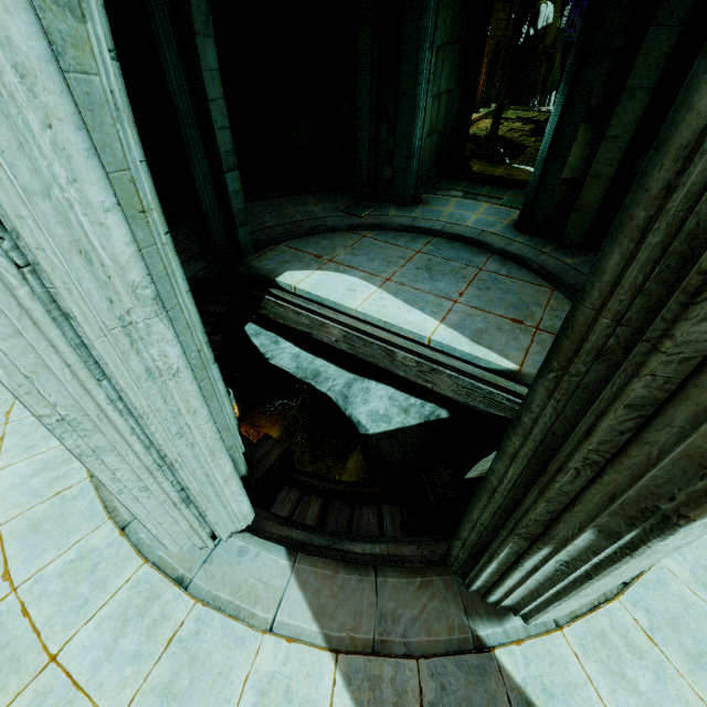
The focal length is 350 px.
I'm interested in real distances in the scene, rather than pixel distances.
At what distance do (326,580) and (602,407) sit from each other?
3.21 m

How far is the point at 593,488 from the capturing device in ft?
6.21

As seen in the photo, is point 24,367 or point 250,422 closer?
point 24,367

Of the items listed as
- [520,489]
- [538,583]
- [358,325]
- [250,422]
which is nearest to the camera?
[520,489]

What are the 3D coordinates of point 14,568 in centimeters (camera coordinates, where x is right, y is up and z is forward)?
(-354, -225, 370)

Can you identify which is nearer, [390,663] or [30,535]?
[390,663]

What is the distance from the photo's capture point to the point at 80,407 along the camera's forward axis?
2223mm

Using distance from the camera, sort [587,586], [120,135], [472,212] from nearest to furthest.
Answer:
[120,135] → [587,586] → [472,212]

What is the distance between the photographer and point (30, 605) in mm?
3457

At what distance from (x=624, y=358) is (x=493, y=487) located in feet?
4.78

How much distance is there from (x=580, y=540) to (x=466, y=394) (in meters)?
3.99

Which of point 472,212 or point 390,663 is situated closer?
point 390,663

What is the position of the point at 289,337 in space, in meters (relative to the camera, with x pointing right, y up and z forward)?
(-1.60, 0.40, 8.91)

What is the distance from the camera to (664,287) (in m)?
1.27

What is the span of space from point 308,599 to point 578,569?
96.4 inches

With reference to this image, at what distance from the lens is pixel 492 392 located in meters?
5.88

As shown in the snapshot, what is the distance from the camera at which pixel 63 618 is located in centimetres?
339

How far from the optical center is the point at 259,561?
3.74 m

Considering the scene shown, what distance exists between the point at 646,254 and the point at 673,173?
0.26 metres

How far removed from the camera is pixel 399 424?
24.3ft

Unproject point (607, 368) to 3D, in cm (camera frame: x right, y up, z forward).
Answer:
(112, -7, 155)

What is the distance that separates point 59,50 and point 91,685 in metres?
4.56

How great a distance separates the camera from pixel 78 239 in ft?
5.35
